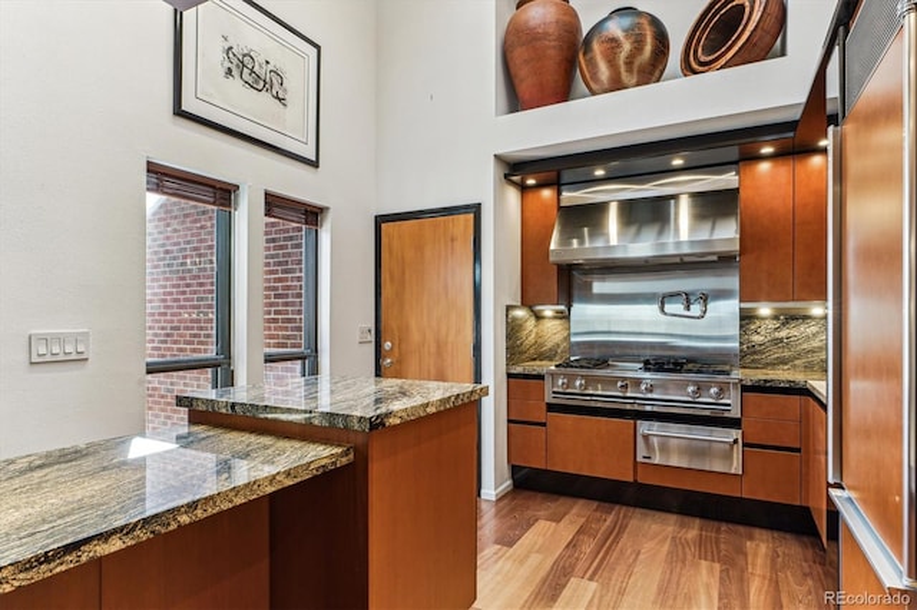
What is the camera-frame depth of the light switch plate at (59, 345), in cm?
213.9
